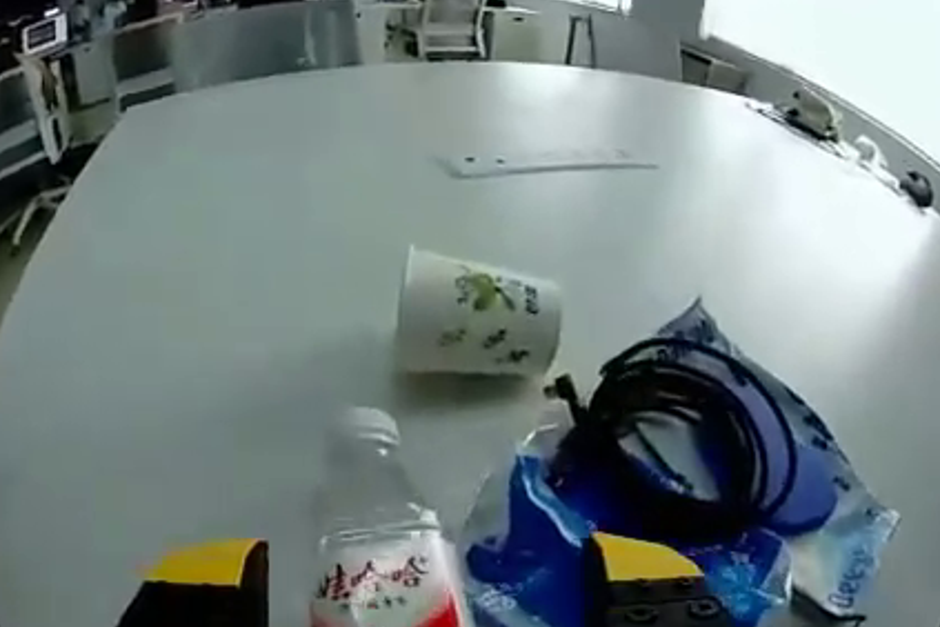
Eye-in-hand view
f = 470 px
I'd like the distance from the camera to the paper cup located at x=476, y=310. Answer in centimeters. Around 22.3 centimeters
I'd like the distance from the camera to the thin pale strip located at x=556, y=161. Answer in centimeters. Around 50.3 centimeters
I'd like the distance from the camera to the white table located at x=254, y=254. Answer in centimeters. Around 34.1 centimeters
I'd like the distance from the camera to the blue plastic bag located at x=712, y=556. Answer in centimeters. Around 16.6 centimeters
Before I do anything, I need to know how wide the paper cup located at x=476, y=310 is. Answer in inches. Around 2.2 inches
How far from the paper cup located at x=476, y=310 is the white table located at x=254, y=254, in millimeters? Around 202 millimeters
